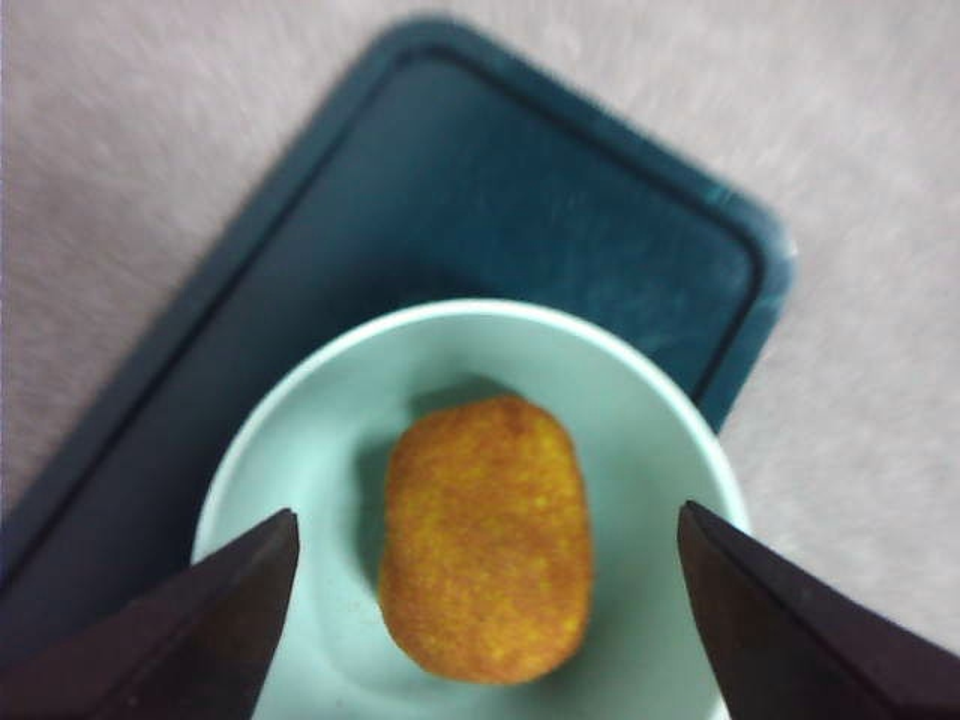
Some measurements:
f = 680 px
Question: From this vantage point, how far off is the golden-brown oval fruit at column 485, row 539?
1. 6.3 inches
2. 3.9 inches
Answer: 1

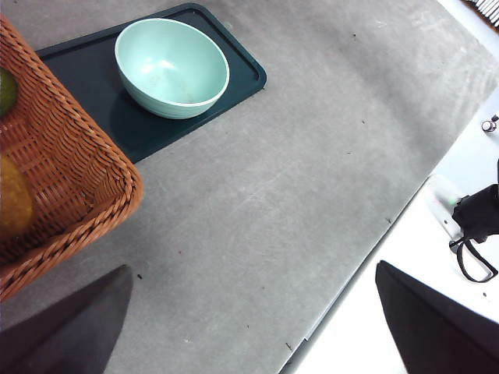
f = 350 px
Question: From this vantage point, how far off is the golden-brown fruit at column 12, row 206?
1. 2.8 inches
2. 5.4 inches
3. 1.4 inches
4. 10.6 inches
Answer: 4

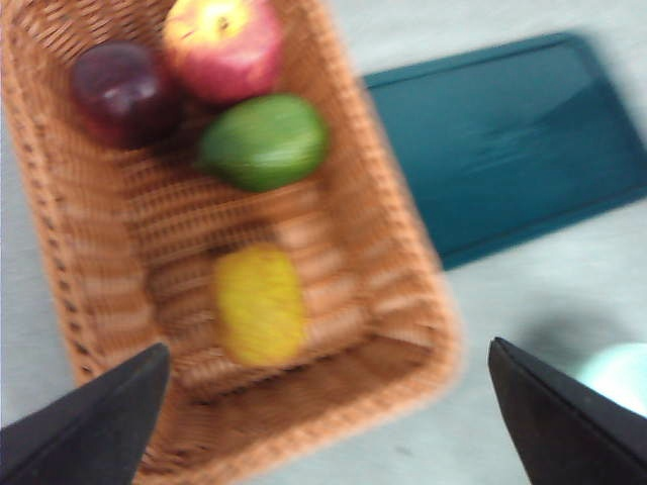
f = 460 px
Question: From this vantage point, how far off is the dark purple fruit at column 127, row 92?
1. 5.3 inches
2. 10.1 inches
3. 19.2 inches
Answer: 2

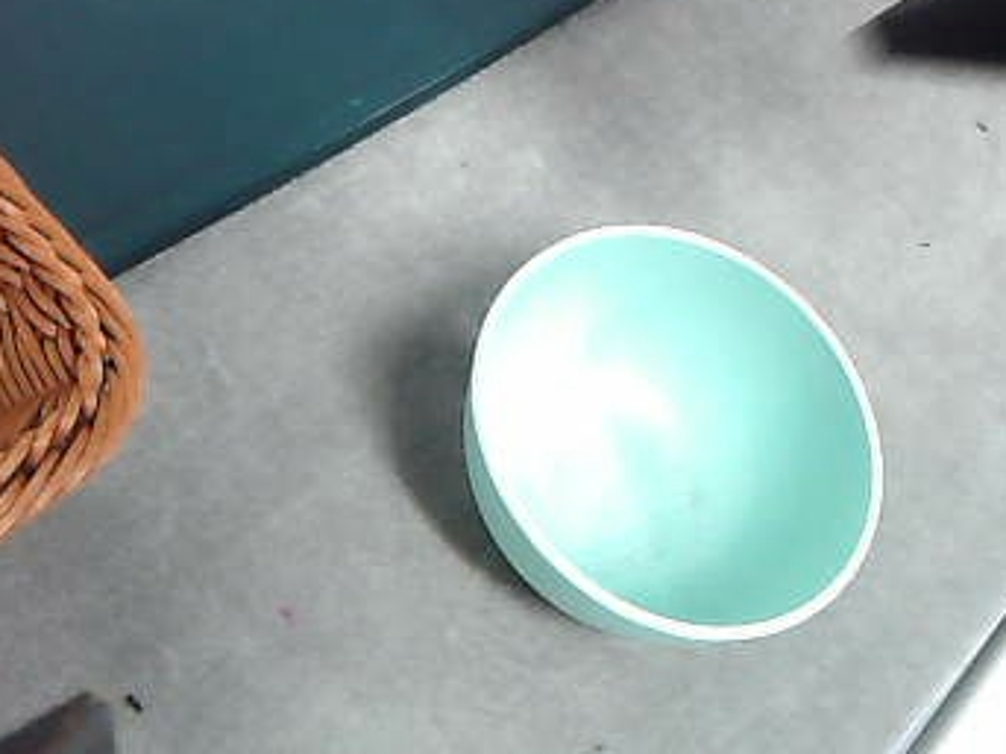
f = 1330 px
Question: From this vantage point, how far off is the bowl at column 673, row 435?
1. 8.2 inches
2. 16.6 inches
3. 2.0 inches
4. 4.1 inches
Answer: 2

